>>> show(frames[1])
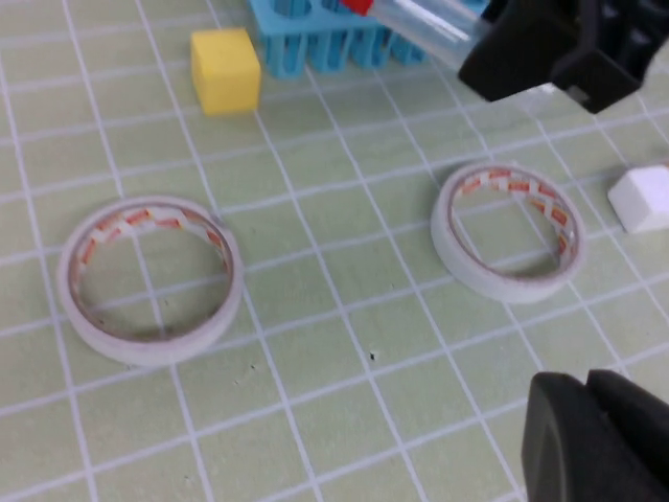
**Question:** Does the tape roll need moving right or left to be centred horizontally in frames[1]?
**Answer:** Right

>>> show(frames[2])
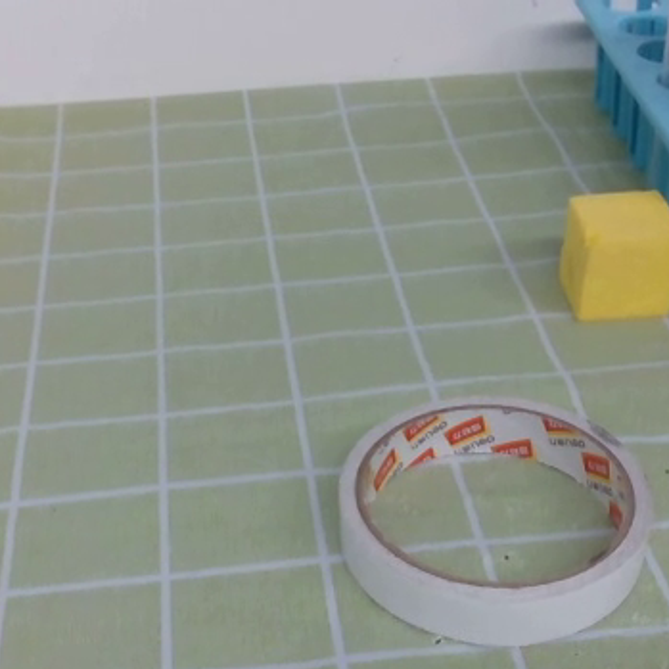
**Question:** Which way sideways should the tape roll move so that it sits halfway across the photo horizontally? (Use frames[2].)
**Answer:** Left

